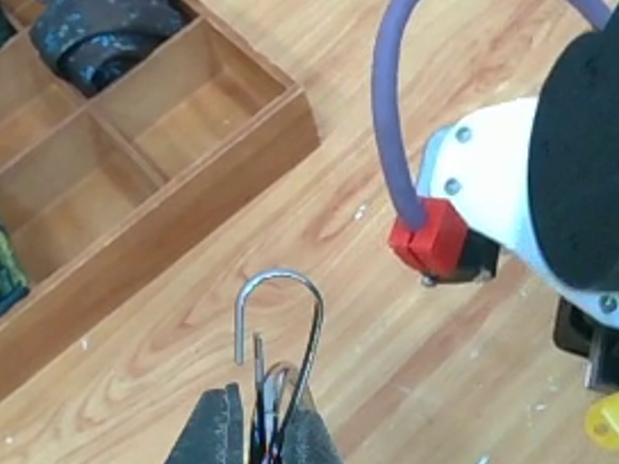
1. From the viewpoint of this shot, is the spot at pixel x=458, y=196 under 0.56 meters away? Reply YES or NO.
YES
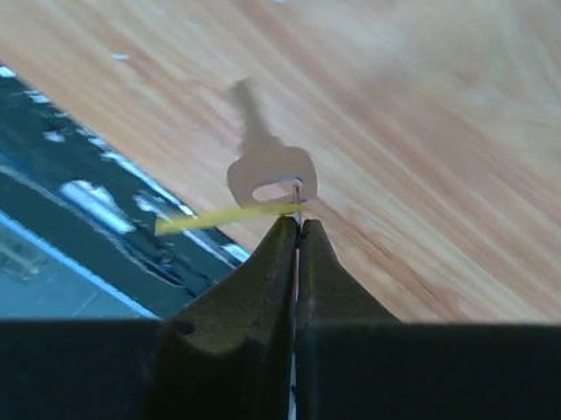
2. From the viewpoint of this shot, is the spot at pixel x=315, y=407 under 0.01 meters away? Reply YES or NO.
NO
